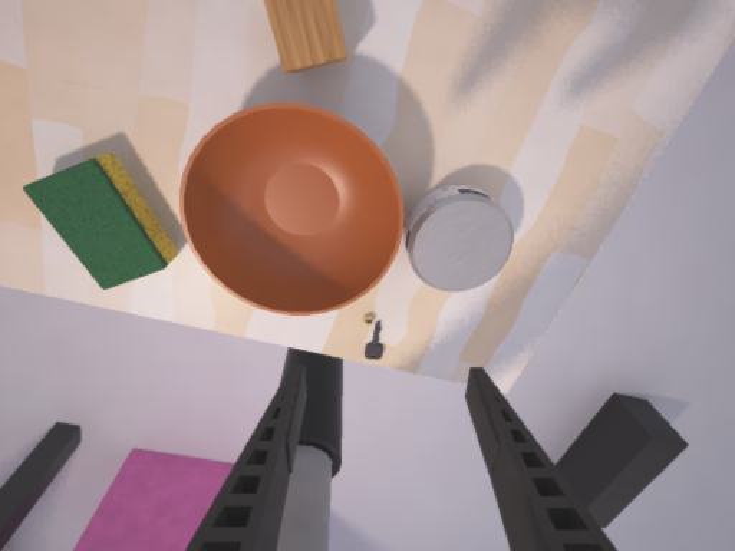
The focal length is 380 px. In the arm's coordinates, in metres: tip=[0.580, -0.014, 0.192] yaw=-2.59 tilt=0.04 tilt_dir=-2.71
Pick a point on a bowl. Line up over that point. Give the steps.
Bowl: pixel (292, 208)
Where the gripper would land: (367, 231)
Offset right in the picture ~ -0.062 m
Offset up in the picture ~ 0.014 m
Picture right, in the arm's axes = (cos(yaw), sin(yaw)) = (cos(-2.59), sin(-2.59)) = (-0.852, -0.524)
Picture up, in the arm's axes = (-sin(yaw), cos(yaw)) = (0.524, -0.852)
Move = offset right * picture right + offset up * picture up = -0.062 * (-0.852, -0.524) + 0.014 * (0.524, -0.852) = (0.060, 0.021) m
Target = tip + move = (0.580, -0.014) + (0.060, 0.021) = (0.640, 0.007) m
Distance to move = sqrt(0.060**2 + 0.021**2) = 0.064 m
Lined up to begin with (within 0.02 m)? 0.064 >= 0.02, so no
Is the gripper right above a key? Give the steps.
Key: pixel (375, 347)
Where the gripper would land: (367, 231)
Offset right in the picture ~ 0.010 m
Offset up in the picture ~ -0.131 m
Picture right, in the arm's axes = (cos(yaw), sin(yaw)) = (cos(-2.59), sin(-2.59)) = (-0.852, -0.524)
Picture up, in the arm's axes = (-sin(yaw), cos(yaw)) = (0.524, -0.852)
Move = offset right * picture right + offset up * picture up = 0.010 * (-0.852, -0.524) + (-0.131) * (0.524, -0.852) = (-0.077, 0.106) m
Target = tip + move = (0.580, -0.014) + (-0.077, 0.106) = (0.503, 0.092) m
Distance to move = sqrt((-0.077)**2 + 0.106**2) = 0.131 m
Lined up (within 0.02 m)? 0.131 >= 0.02, so no
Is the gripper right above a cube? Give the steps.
Cube: pixel (306, 33)
Where the gripper would land: (367, 231)
Offset right in the picture ~ -0.040 m
Offset up in the picture ~ 0.133 m
Picture right, in the arm's axes = (cos(yaw), sin(yaw)) = (cos(-2.59), sin(-2.59)) = (-0.852, -0.524)
Picture up, in the arm's axes = (-sin(yaw), cos(yaw)) = (0.524, -0.852)
Move = offset right * picture right + offset up * picture up = -0.040 * (-0.852, -0.524) + 0.133 * (0.524, -0.852) = (0.104, -0.092) m
Target = tip + move = (0.580, -0.014) + (0.104, -0.092) = (0.684, -0.106) m
Distance to move = sqrt(0.104**2 + (-0.092)**2) = 0.139 m
Lined up (within 0.02 m)? 0.139 >= 0.02, so no
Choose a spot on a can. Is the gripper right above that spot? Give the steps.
Can: pixel (458, 238)
Where the gripper would land: (367, 231)
Offset right in the picture ~ 0.070 m
Offset up in the picture ~ 0.001 m
Picture right, in the arm's axes = (cos(yaw), sin(yaw)) = (cos(-2.59), sin(-2.59)) = (-0.852, -0.524)
Picture up, in the arm's axes = (-sin(yaw), cos(yaw)) = (0.524, -0.852)
Move = offset right * picture right + offset up * picture up = 0.070 * (-0.852, -0.524) + 0.001 * (0.524, -0.852) = (-0.059, -0.038) m
Target = tip + move = (0.580, -0.014) + (-0.059, -0.038) = (0.521, -0.052) m
Distance to move = sqrt((-0.059)**2 + (-0.038)**2) = 0.070 m
Lined up (within 0.02 m)? 0.070 >= 0.02, so no
